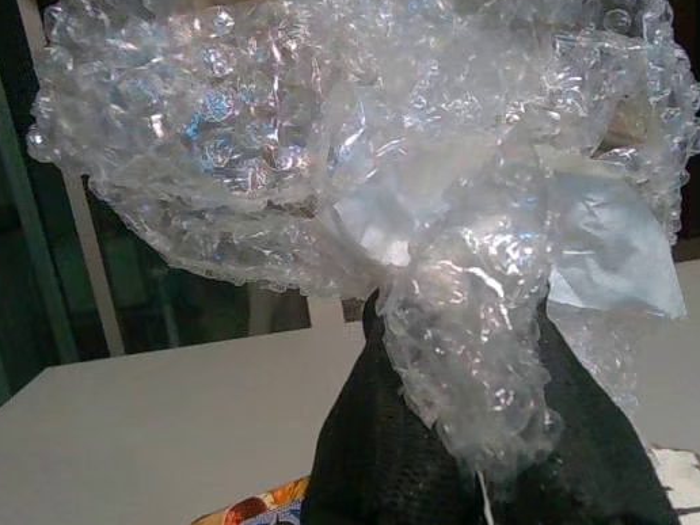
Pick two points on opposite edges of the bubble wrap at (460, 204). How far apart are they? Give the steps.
Physical span ≈ 10.7 cm
Endpoints: (110, 204), (678, 204)
Apparent span = 678 − 110 = 568 px
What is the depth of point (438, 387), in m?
0.063
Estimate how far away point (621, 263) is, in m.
0.098
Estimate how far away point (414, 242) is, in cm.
7.2
